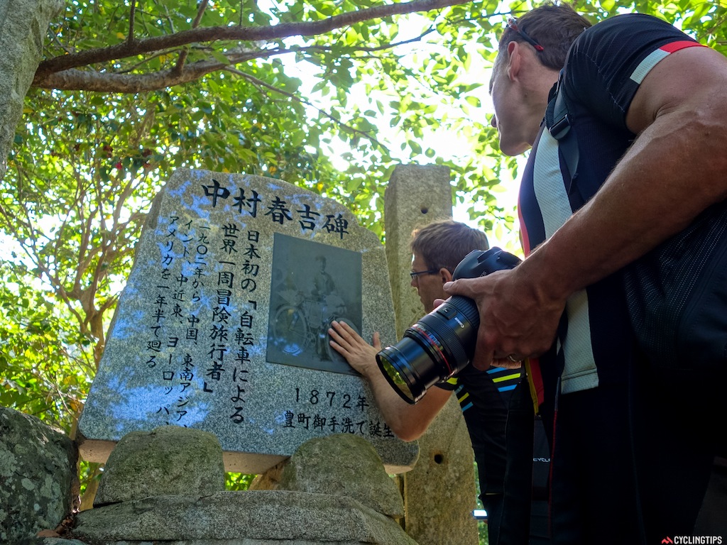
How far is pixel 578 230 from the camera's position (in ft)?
4.00

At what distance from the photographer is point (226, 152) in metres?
4.90

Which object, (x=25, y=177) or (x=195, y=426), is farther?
(x=25, y=177)

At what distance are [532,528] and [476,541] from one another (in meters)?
2.55

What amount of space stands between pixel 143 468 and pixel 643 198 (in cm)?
178

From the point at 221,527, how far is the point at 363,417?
1061 millimetres

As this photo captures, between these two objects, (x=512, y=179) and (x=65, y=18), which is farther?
(x=512, y=179)

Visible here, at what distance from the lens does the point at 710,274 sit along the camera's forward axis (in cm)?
108

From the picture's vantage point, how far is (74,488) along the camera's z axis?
2359 mm

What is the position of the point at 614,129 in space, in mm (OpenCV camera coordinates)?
(499, -284, 1350)

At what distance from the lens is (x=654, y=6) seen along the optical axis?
4.61 m

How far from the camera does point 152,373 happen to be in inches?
105

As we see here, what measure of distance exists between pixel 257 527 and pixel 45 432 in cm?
85

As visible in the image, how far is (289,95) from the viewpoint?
193 inches

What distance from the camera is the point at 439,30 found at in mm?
4621

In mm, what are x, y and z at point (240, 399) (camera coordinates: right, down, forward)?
(-501, 515, 2762)

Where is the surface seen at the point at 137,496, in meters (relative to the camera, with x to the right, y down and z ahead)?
(-0.73, 0.72, 2.18)

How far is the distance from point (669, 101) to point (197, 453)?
1826 mm

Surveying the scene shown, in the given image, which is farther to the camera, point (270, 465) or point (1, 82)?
point (270, 465)

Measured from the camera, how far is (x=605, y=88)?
4.26 feet

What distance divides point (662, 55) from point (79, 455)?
240 cm

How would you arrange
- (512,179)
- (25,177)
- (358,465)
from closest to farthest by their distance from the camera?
(358,465) → (512,179) → (25,177)

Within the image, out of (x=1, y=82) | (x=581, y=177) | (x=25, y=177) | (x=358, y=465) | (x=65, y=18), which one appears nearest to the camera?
(x=581, y=177)
